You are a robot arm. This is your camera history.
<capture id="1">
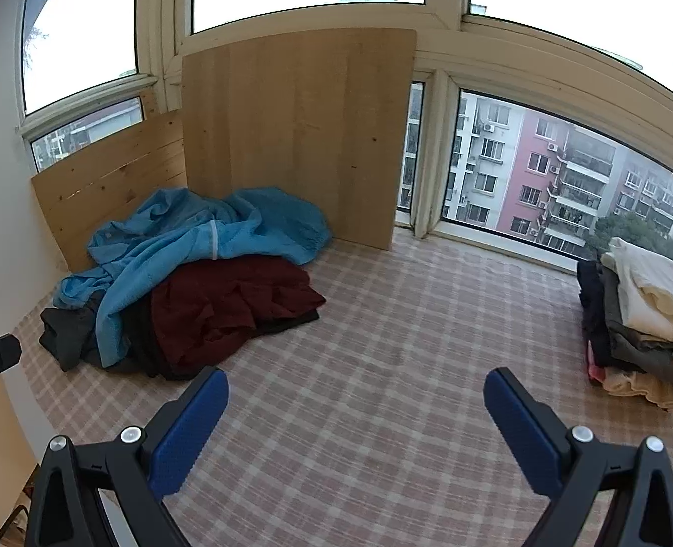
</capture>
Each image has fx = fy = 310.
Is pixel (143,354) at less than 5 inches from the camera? no
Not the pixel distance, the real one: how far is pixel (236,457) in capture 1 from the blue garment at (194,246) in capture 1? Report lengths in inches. 10.8
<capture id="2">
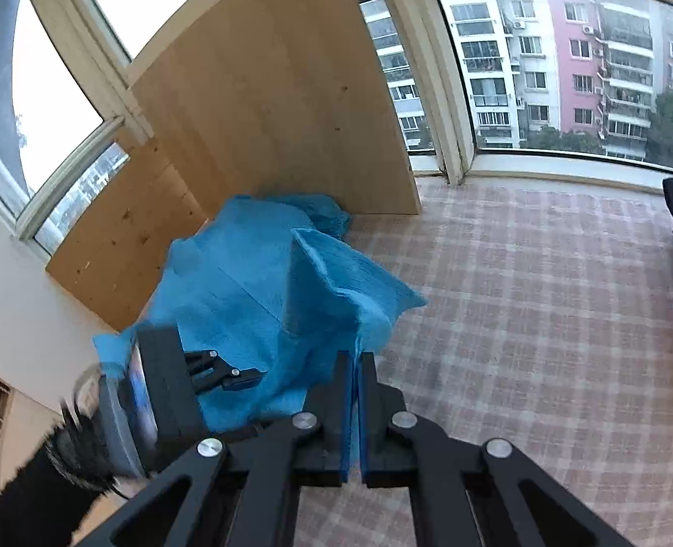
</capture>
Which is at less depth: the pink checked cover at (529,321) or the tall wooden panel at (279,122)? pink checked cover
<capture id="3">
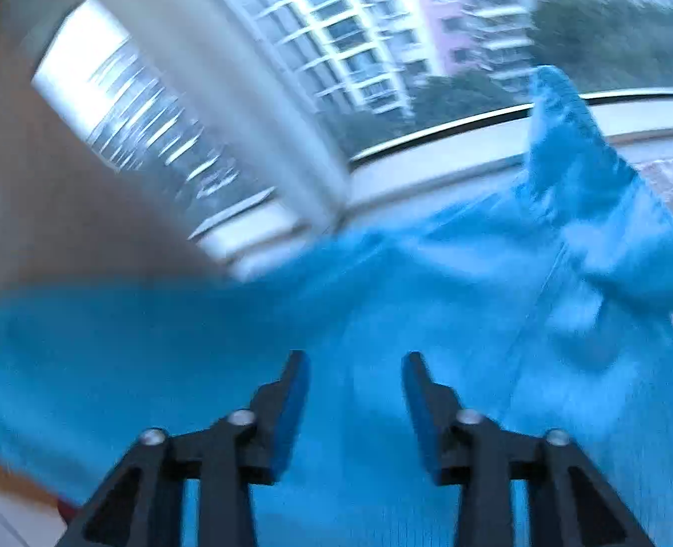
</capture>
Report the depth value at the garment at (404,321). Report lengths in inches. 7.6
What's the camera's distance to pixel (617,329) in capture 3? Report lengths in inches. 4.6
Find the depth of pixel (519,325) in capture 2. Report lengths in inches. 11.2
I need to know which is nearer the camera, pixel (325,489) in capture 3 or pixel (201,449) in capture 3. pixel (201,449) in capture 3
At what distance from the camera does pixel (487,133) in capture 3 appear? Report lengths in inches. 9.2
